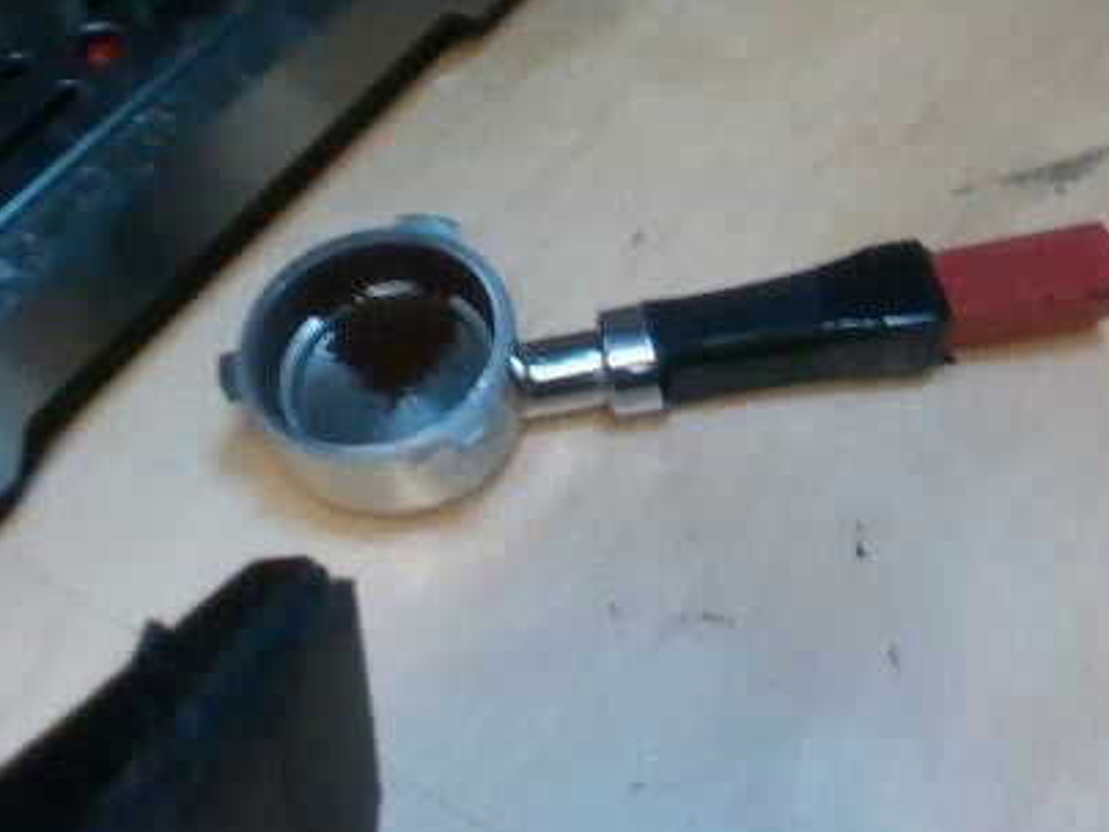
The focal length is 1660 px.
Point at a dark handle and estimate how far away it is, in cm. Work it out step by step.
Location: (866, 317)
Edge pixels: (661, 364), (942, 299)
Size in pixels = sqrt((942 - 661)^2 + (364 - 299)^2) = 288 px
Physical size ≈ 6.9 cm
Depth = focal length * physical size / size in pixels = 1660 * 6.9 / 288 = 39.8 cm
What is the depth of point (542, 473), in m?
0.393
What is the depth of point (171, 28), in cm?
39.4
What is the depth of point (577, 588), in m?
0.376
